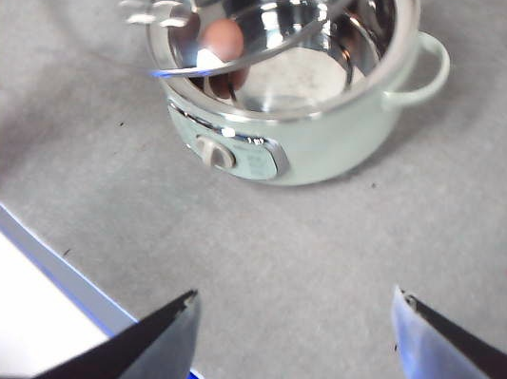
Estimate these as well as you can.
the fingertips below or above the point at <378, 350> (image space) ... above
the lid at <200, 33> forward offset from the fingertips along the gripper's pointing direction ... 0.34 metres
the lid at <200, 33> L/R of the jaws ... left
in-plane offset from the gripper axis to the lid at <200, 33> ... left 0.10 metres; up 0.09 metres
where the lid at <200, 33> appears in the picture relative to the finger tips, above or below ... above
